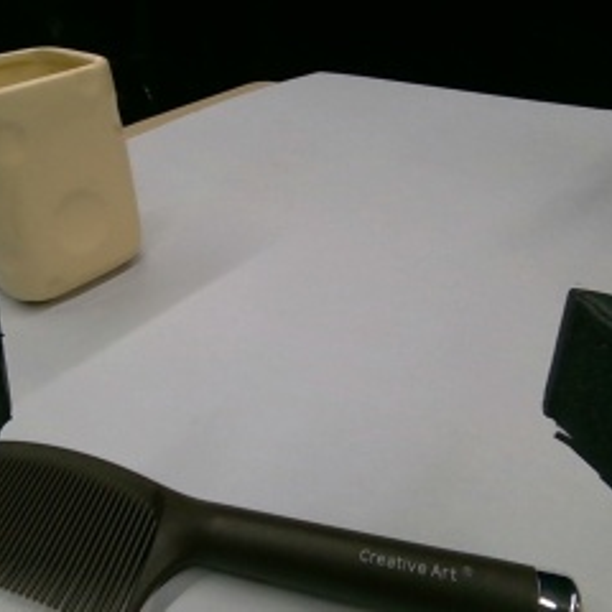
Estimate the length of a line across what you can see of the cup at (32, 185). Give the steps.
Real size ≈ 13.5 cm
Endpoints: (0, 55), (60, 295)
Apparent size = √((60 − 0)² + (295 − 55)²) = 247 px
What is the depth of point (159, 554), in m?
0.166
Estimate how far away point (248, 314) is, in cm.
27.6
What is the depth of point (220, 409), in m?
0.226
